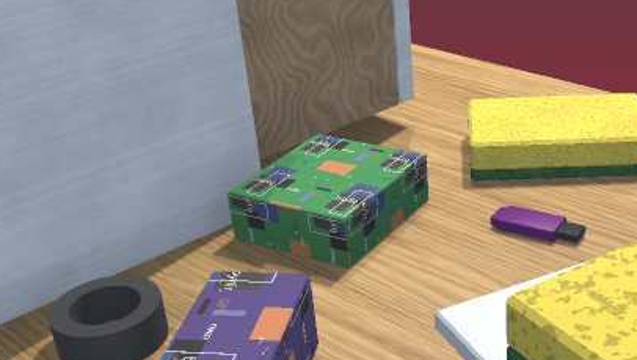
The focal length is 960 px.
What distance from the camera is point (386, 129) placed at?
64.2 centimetres

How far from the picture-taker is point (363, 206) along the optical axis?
1.596ft

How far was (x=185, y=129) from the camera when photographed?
50.8 centimetres

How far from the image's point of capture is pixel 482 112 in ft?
1.939

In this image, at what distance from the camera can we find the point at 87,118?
473 mm

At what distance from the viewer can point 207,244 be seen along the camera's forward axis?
52.6cm

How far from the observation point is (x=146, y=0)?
0.474 m

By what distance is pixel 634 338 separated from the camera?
24.2 cm

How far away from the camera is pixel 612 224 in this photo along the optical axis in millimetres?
500
